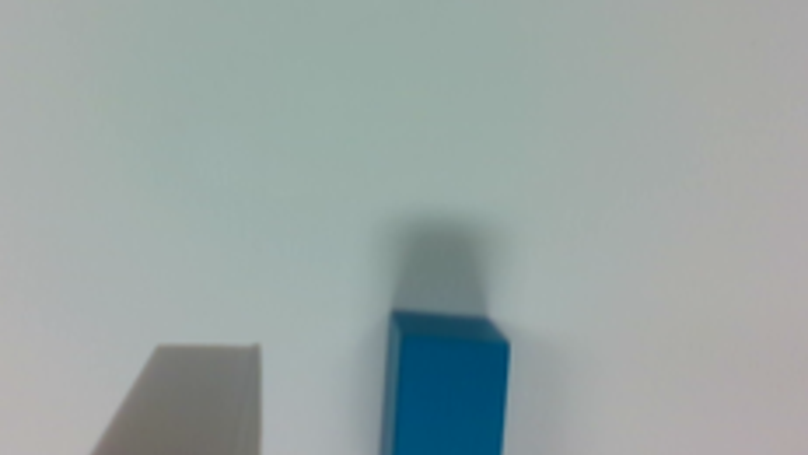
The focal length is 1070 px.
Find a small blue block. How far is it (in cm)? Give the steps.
Location: (449, 362)
Edge pixels: (387, 411), (502, 420)
Size in the image = sqrt((502 - 387)^2 + (420 - 411)^2) = 115 px
Real size: about 3.0 cm
Depth = focal length * real size / size in the image = 1070 * 3.0 / 115 = 27.9 cm
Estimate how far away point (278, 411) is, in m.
0.312
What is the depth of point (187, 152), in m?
0.309
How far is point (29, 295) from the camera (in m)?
0.310
